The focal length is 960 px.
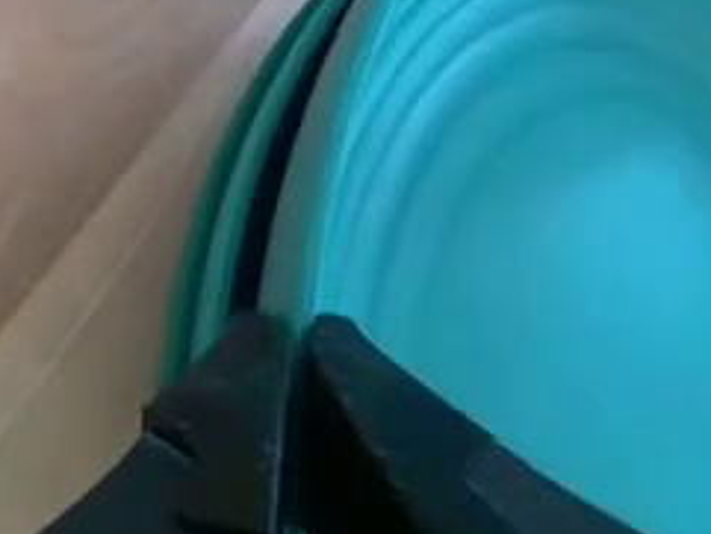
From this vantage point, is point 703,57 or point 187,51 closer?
point 187,51

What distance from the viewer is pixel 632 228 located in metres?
0.223

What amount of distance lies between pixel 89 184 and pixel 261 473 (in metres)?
0.114

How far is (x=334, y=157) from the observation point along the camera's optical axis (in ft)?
0.392

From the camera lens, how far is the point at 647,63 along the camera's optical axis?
0.222m

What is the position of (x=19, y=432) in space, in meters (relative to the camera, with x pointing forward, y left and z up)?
(0.155, 0.056, -0.028)

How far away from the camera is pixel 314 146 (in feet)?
0.395

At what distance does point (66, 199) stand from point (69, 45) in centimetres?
3.0

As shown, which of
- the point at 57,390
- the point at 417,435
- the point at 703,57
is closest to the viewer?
the point at 417,435

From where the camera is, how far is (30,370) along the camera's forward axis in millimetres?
158

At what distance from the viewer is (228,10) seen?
199 mm

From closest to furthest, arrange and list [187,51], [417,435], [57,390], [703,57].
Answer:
[417,435] → [57,390] → [187,51] → [703,57]

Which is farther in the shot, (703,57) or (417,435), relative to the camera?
(703,57)

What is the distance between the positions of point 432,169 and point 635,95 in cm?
6.6

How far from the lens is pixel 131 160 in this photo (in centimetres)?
17.7

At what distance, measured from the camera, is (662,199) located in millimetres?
230

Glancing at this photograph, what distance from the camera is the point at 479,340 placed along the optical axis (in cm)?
19.0

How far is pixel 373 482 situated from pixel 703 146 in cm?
18.8

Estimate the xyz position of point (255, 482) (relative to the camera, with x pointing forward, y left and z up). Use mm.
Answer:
(67, 7, -15)

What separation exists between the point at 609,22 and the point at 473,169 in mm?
50

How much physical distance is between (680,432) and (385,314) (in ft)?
0.290

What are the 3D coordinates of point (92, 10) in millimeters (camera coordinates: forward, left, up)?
(177, 51, 50)
